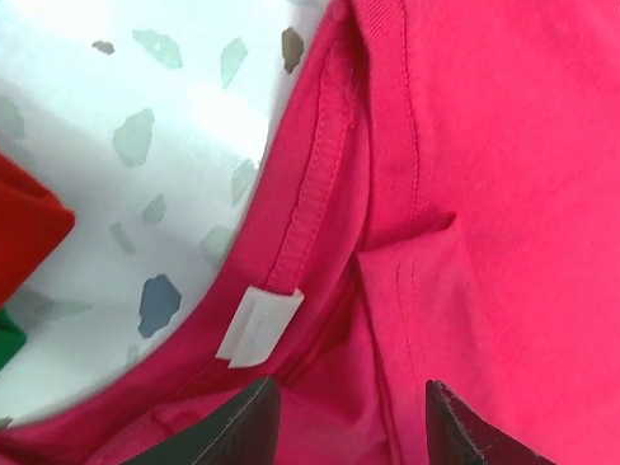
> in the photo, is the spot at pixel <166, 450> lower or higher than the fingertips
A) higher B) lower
B
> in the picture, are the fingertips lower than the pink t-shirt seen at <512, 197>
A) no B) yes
B
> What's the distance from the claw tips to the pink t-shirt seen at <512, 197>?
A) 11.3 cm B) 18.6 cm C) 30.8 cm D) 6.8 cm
A
